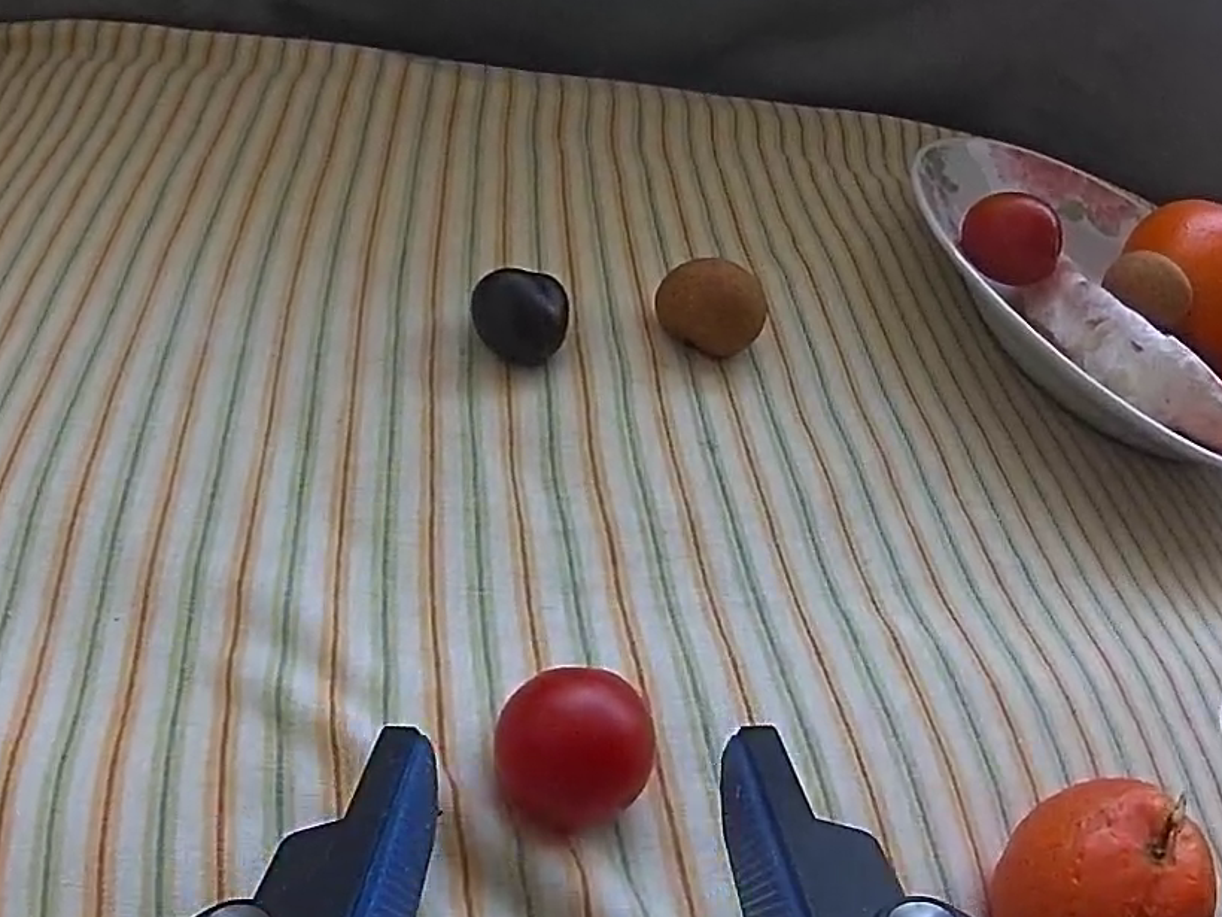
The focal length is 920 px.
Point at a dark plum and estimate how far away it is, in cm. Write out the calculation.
Location: (519, 315)
Opposite edges: (469, 308), (569, 327)
Size in pixels = √((569 − 469)² + (327 − 308)²) = 102 px
Physical size ≈ 2.4 cm
Depth = focal length × physical size / size in pixels = 920 × 2.4 / 102 = 21.6 cm
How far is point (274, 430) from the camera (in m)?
0.18
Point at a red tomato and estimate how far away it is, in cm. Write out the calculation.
Location: (575, 749)
Opposite edges: (567, 665), (582, 835)
Size in pixels = √((582 − 567)² + (835 − 665)²) = 171 px
Physical size ≈ 2.6 cm
Depth = focal length × physical size / size in pixels = 920 × 2.6 / 171 = 14.0 cm
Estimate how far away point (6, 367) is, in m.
0.18
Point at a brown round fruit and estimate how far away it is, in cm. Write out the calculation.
Location: (708, 303)
Opposite edges: (660, 280), (763, 328)
Size in pixels = √((763 − 660)² + (328 − 280)²) = 114 px
Physical size ≈ 2.8 cm
Depth = focal length × physical size / size in pixels = 920 × 2.8 / 114 = 22.6 cm
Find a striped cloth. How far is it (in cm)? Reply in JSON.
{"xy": [2, 492], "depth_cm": 15.6}
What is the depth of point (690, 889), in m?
0.14
